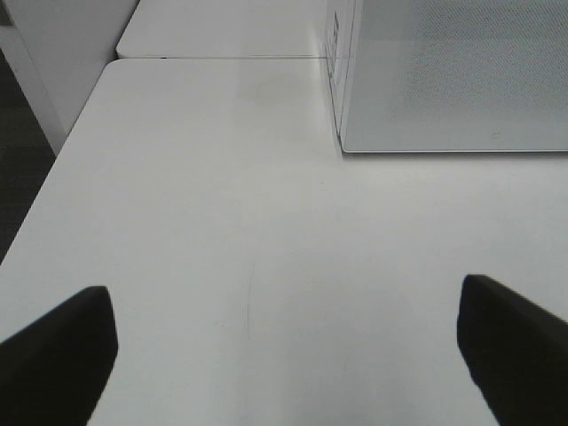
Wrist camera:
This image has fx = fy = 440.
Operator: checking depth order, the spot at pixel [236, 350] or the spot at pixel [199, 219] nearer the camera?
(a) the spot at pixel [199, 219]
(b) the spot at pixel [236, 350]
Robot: b
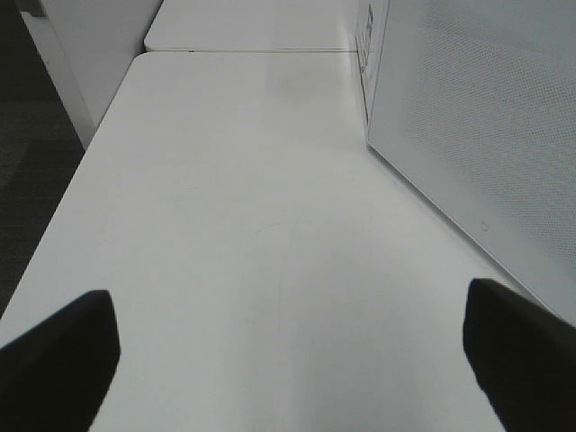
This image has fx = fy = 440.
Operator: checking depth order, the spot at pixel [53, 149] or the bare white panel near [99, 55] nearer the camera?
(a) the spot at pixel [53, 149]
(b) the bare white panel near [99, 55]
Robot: b
